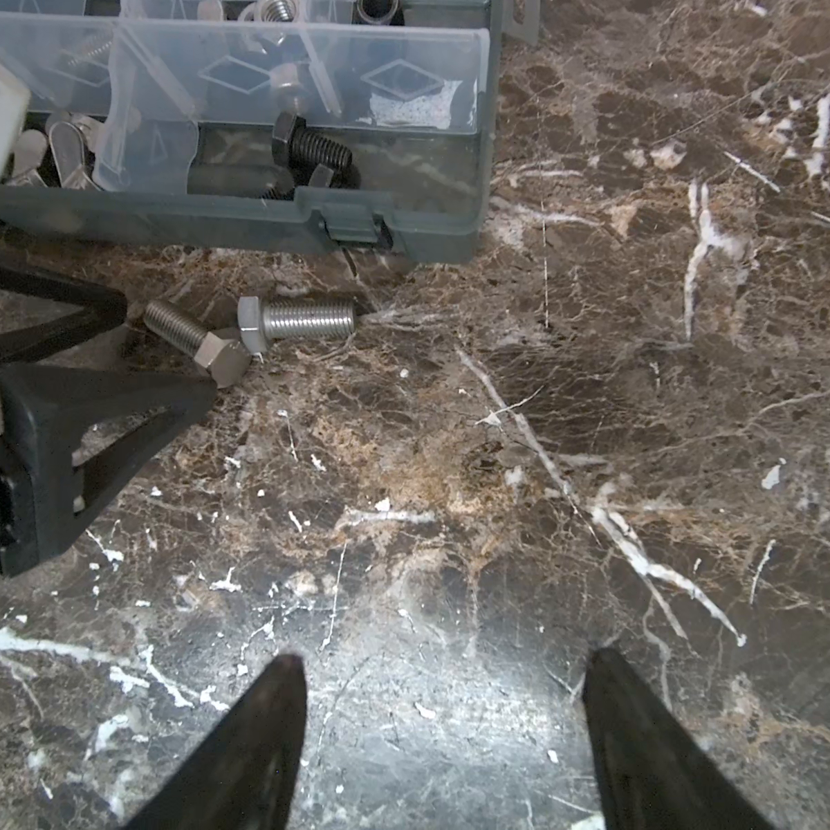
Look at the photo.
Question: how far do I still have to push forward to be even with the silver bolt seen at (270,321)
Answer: ~14.0cm

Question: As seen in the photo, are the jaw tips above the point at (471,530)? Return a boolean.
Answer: false

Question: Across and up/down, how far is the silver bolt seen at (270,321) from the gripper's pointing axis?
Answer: left: 8.0cm; up: 2.8cm

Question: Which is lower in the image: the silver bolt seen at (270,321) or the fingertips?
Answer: the fingertips

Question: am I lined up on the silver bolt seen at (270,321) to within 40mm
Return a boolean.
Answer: false

